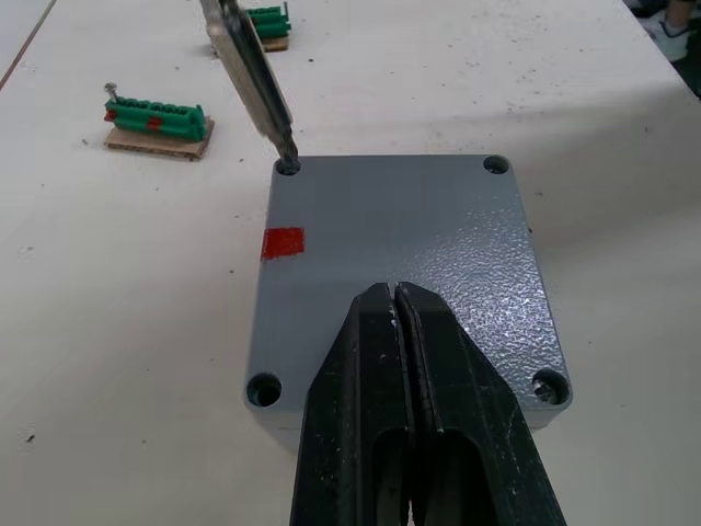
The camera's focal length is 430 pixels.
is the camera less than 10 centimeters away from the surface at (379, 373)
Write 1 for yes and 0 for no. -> 1
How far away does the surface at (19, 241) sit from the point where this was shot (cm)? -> 19.0 centimeters.
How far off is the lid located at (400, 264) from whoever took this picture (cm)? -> 10.8 centimeters.
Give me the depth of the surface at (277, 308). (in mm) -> 102 millimeters.
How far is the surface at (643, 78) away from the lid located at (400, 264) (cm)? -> 23.2 centimeters.
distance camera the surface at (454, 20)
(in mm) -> 281 millimeters.
